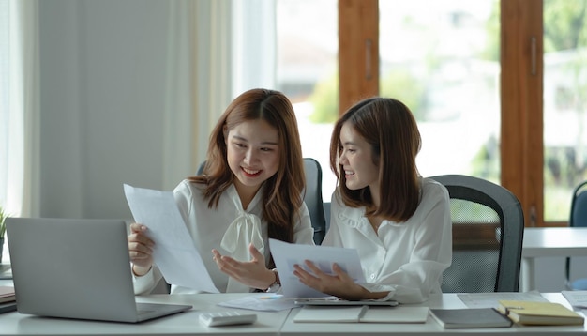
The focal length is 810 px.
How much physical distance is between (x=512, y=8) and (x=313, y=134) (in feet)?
4.28

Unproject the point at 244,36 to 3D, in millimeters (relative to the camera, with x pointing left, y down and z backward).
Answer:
(262, -702, -4340)

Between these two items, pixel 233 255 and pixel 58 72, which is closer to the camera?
pixel 233 255

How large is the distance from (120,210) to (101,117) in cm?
51

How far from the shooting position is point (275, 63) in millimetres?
4328

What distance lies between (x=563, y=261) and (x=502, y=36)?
1.28m

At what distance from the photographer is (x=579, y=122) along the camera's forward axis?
4598 mm

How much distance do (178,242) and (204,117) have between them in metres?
2.51

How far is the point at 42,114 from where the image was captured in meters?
4.23

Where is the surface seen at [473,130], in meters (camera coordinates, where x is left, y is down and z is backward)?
(-1.02, -0.21, -4.61)

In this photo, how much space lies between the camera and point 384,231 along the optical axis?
2174 mm

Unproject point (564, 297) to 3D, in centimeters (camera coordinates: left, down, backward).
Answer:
(-63, 30, -190)

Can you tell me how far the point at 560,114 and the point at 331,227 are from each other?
8.92 ft

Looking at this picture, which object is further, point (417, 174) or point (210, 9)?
point (210, 9)

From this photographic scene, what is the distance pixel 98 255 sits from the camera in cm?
167

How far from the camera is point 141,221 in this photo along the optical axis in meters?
1.91

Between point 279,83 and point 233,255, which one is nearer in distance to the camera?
point 233,255

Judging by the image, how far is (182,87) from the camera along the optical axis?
170 inches

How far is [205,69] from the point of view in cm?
431

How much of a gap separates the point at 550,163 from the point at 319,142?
132cm

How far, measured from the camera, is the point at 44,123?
4.23 metres
